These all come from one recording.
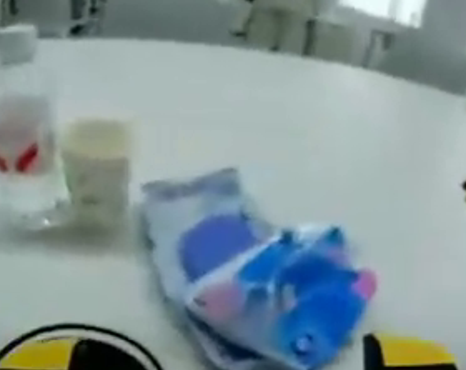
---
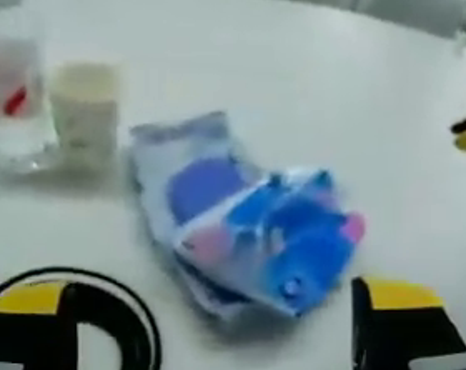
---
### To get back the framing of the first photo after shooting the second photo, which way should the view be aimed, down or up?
Up

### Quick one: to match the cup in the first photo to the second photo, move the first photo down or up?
Up

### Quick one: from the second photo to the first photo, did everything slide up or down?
Down

